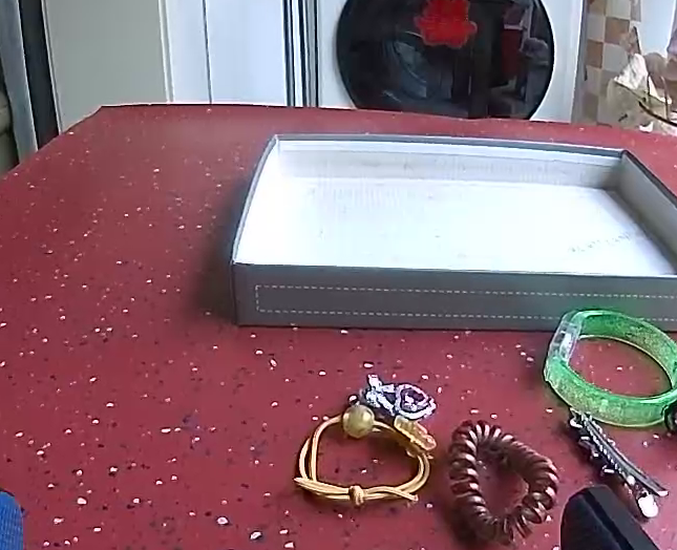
[request] Is distance camera to the spiked barrette at (615,463) smaller than 43 cm?
[reply] Yes.
[request] how far away is the spot at (131,490) from the camera in this shot
[reply] 23.4 cm from the camera.
[request] Checking: how far is the spot at (638,40) from my camera right now?
[reply] It's 137.6 cm away.
[request] Please report the distance between the lens and the grey tray at (484,300).
[reply] Around 32.1 cm.
[request] Along the viewing direction, how far away is the spot at (330,277)?
[reply] Around 31.6 cm.
[request] For the spot at (46,177) and the spot at (598,227), whose distance to the camera is larger?
[reply] the spot at (46,177)
[request] How far away from the viewer does the spot at (434,464) sit?
[reply] Looks like 25.1 cm.
[request] What distance is the spot at (637,435) from the camera at?
[reply] Roughly 26.3 cm.
